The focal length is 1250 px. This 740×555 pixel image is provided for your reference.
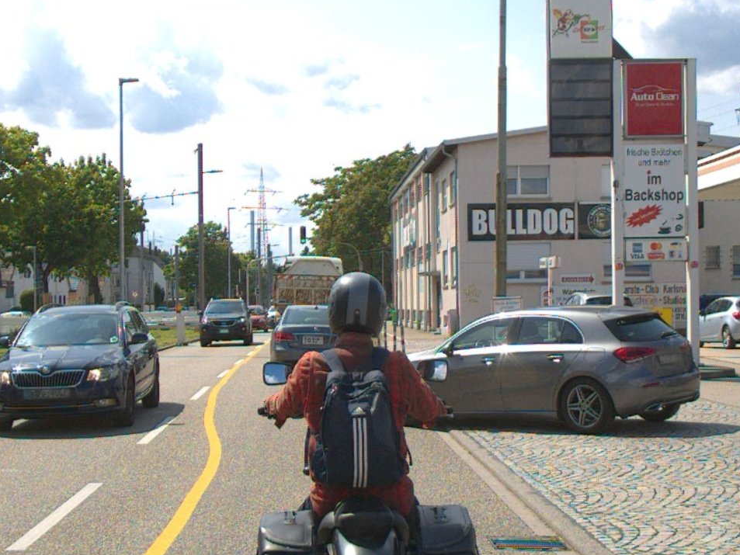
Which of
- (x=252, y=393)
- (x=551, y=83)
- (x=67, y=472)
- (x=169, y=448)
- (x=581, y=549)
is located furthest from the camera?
(x=551, y=83)

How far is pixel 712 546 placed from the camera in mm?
7859

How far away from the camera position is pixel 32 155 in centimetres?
5917

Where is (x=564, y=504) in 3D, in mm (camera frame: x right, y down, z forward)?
(1495, 1664, 9656)

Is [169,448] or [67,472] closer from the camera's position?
[67,472]

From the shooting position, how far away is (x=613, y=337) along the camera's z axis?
1439cm

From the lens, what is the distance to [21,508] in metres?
9.56

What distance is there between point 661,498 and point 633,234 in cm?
1676

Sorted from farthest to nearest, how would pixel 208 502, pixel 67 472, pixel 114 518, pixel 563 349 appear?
1. pixel 563 349
2. pixel 67 472
3. pixel 208 502
4. pixel 114 518

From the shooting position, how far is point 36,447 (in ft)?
44.9

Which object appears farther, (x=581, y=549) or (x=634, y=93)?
(x=634, y=93)

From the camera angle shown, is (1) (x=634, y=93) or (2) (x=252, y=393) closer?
(2) (x=252, y=393)

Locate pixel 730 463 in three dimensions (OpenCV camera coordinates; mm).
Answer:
(3240, 1597, 11315)

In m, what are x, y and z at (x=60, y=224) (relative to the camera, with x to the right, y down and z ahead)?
(-18.16, -2.95, 73.26)

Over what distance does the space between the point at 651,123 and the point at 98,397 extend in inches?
566

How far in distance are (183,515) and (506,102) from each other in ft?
94.9

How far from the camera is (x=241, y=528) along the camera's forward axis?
8.76 metres

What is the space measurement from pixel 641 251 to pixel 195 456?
49.7 ft

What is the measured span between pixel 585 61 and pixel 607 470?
51.9 feet

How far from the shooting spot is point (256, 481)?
10.9 meters

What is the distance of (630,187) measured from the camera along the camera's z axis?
84.9ft

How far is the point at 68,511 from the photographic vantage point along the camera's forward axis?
9.33 meters

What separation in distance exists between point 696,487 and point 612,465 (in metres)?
1.65
